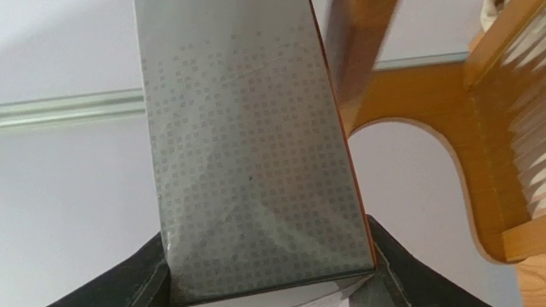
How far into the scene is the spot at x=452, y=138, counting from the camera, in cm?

39.1

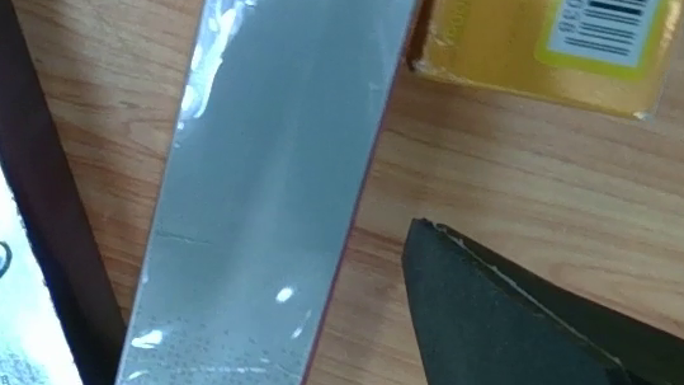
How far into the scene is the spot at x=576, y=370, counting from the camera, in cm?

9.3

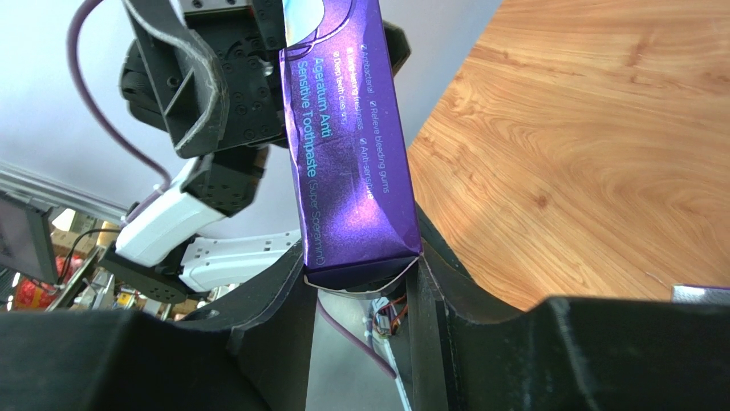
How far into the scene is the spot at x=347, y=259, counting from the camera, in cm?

11.4

